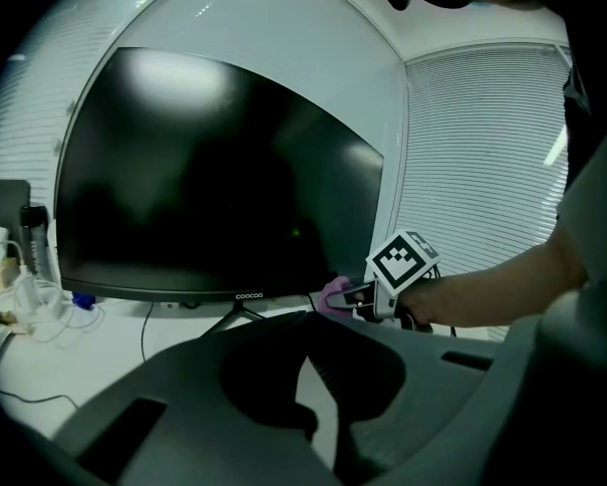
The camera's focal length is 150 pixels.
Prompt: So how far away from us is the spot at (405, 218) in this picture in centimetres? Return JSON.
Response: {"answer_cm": 75}

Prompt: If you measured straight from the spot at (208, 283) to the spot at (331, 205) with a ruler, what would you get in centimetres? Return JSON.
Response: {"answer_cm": 25}

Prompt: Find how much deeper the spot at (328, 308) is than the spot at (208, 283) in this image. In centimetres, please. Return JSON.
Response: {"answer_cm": 8}

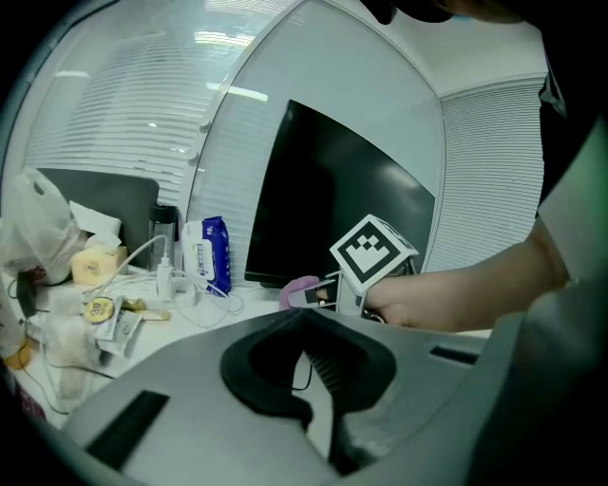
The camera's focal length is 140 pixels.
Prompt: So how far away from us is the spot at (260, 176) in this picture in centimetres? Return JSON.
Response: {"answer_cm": 37}

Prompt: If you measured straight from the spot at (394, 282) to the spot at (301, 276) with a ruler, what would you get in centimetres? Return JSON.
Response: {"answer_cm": 18}

